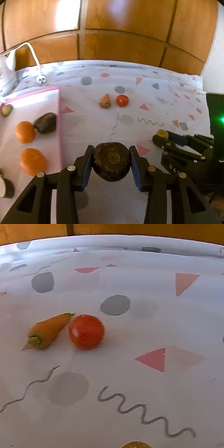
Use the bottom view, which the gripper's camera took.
- Looking from the camera, how much further away is the point at (x=218, y=299) than the tomato near (x=85, y=331)? Use centimetres. Return JSON.
- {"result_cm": 5.0}
- Depth estimate for the carrot near (x=48, y=330), please. Use centimetres. Return JSON.
- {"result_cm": 20.2}
- Could you work out the distance between the carrot near (x=48, y=330) and the patterned tablecloth near (x=218, y=378)? Use centimetres. Return JSON.
- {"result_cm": 14.2}
